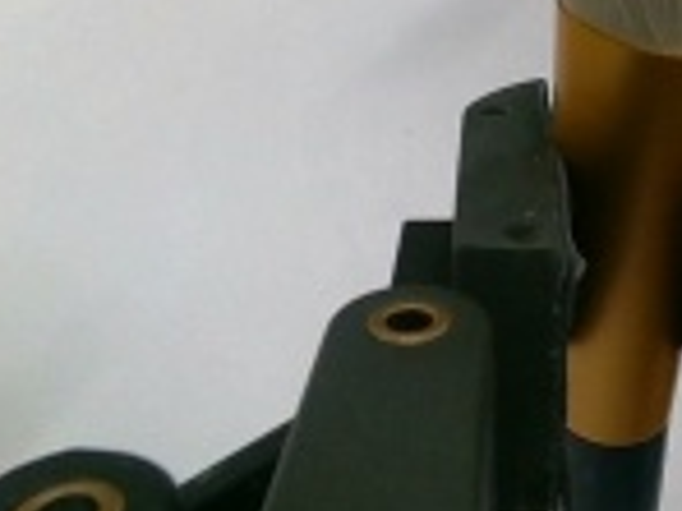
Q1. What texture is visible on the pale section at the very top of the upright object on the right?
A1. Fine, bristle-like streaks

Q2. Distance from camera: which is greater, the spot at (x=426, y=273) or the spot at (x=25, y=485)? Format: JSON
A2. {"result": "spot at (x=426, y=273)"}

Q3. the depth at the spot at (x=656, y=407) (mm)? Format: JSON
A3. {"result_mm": 106}

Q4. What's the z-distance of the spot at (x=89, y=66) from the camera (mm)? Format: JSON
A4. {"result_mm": 360}

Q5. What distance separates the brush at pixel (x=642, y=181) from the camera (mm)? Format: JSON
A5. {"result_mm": 88}

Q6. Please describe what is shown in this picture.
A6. A dark mechanical gripper with brass-coloured rings is positioned against a copper-coloured cylindrical object with a dark navy lower section, before a pale background.

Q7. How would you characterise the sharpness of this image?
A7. Soft and somewhat blurry

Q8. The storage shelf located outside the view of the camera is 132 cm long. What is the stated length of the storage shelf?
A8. The storage shelf is stated to be 132 cm long.

